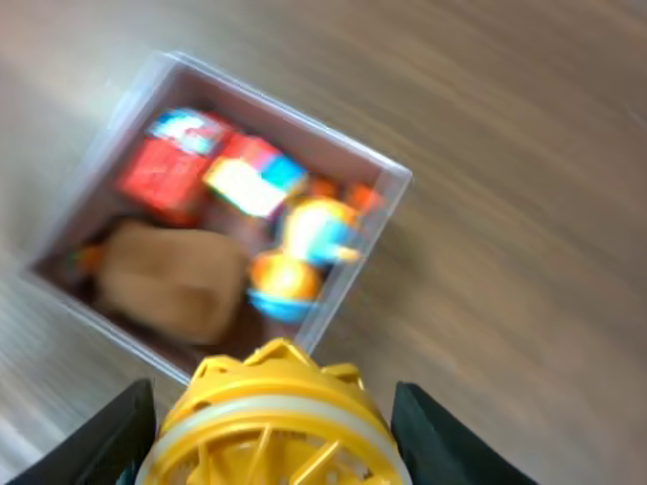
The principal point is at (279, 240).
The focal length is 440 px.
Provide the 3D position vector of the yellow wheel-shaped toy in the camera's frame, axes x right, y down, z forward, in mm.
(-1, 30, 73)
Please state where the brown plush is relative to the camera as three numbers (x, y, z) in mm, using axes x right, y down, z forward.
(-74, 20, 299)
